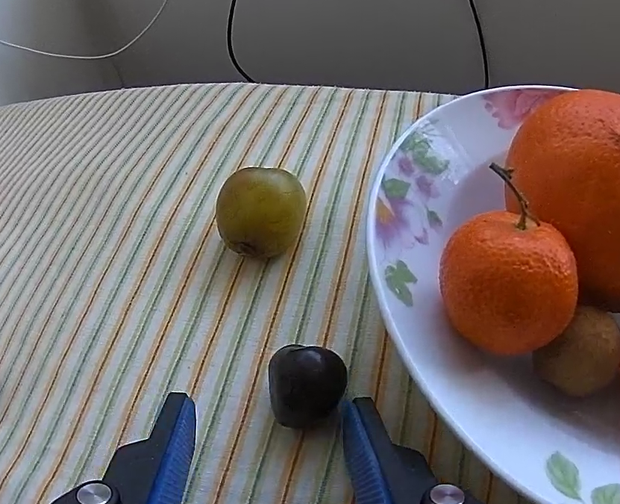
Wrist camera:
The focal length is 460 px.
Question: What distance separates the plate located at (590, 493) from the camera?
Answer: I'd estimate 7.7 cm.

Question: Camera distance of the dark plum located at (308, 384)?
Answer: Close to 11.6 cm.

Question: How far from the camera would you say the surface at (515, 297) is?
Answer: 9.7 cm from the camera.

